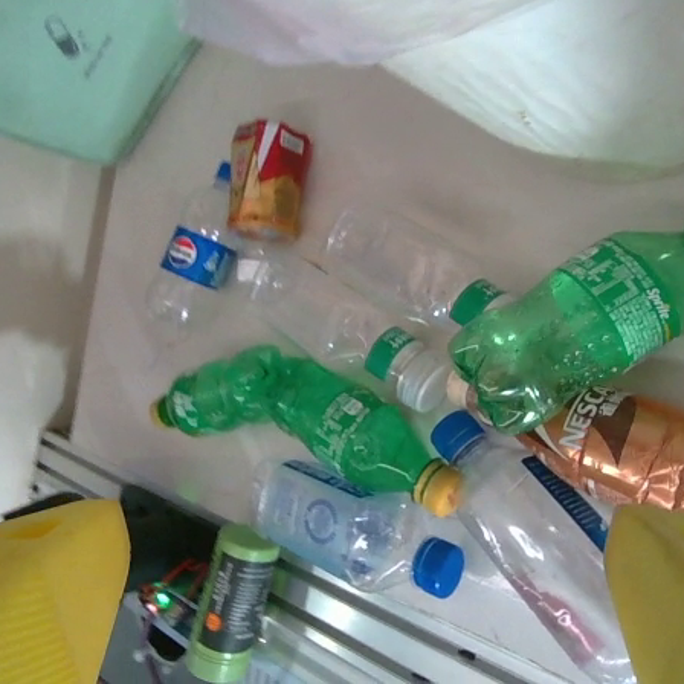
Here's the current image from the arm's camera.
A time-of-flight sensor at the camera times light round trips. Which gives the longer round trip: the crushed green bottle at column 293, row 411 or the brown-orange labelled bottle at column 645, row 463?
the crushed green bottle
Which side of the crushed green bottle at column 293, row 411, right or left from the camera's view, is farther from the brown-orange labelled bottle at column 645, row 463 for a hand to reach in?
left
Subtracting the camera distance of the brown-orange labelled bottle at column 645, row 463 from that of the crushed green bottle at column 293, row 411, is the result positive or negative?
positive
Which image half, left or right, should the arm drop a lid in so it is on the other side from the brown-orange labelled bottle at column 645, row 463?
left
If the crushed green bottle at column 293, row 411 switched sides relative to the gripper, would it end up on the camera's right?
yes
